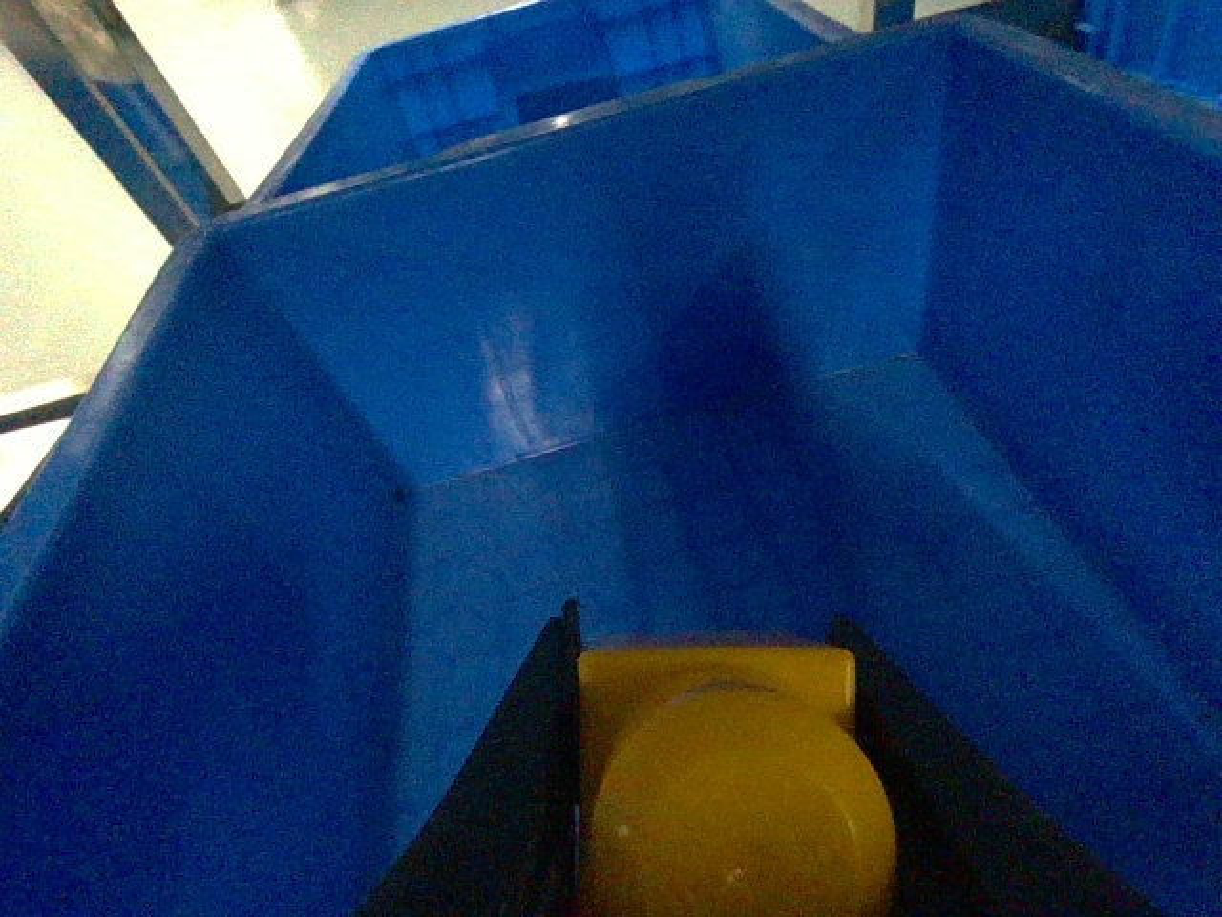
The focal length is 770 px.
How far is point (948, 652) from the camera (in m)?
0.305
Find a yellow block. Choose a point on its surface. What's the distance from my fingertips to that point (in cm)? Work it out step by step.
Where the fingertips would meet: at (692, 649), depth ≈ 10.0 cm
Yellow block: at (736, 805), depth ≈ 6.8 cm
Ahead = object depth - fingertip depth = 6.8 - 10.0 = -3.2 cm
Right of the fingertips ≈ 0.1 cm
Down from the fingertips ≈ 0.6 cm
Straight-line distance = √(ahead² + right² + down²) = √((-3.2)² + 0.1² + 0.6²) = 3.3 cm
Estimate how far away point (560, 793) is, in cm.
6.9
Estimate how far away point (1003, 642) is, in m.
0.302
